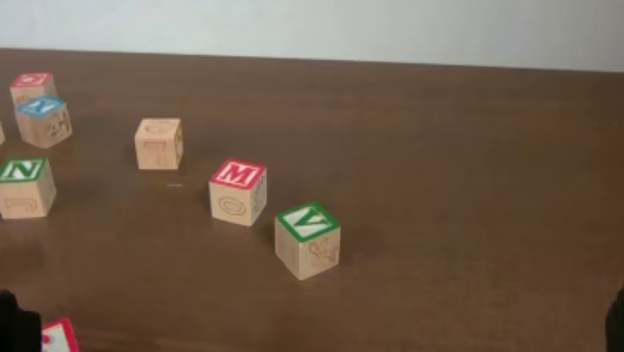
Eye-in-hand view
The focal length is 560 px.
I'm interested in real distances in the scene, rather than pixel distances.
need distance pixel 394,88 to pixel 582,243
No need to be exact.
25 cm

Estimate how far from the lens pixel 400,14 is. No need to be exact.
58 cm

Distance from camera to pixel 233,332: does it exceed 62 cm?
no

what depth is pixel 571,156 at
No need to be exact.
46 cm

